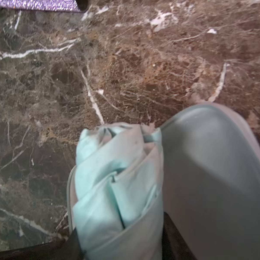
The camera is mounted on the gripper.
Measured from the camera, the open mint green sleeve at pixel x=211, y=168 is 138 mm away.
In camera coordinates, the surface at x=51, y=235 has a depth of 159 mm.
Along the camera's viewing axis, the surface at x=72, y=240 is 72 mm out.
The distance between the lens and the surface at x=3, y=10 is 288 mm.
